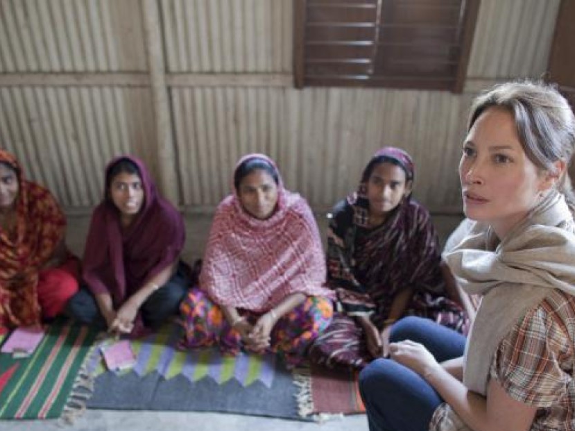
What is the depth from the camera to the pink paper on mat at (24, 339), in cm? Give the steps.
Edges: (0, 351), (44, 331)
True size across the view ≈ 23.6 cm
Apparent size = √((44 - 0)² + (351 - 331)²) = 48 px
Focal length ≈ 460 px
Depth = focal length · true size / apparent size = 460 · 23.6 / 48 = 226.2 cm
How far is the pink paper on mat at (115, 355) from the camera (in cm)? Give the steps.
Edges: (101, 355), (134, 355)
True size across the view ≈ 15.2 cm
Apparent size = 134 - 101 = 33 px
Depth = focal length · true size / apparent size = 460 · 15.2 / 33 = 211.9 cm
